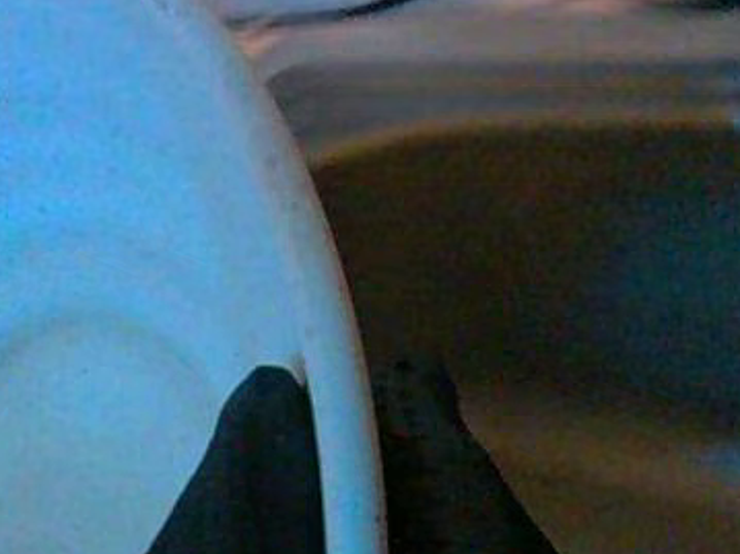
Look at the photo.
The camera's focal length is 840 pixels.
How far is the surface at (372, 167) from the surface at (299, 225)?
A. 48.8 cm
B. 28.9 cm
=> B.
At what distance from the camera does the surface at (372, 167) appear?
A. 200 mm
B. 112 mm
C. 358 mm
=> C.
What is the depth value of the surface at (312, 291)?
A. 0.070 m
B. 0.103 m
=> A.
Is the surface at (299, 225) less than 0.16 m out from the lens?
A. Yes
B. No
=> A.
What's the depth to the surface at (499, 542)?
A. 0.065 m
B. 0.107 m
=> A.
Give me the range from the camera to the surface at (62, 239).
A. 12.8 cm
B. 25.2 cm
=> A.
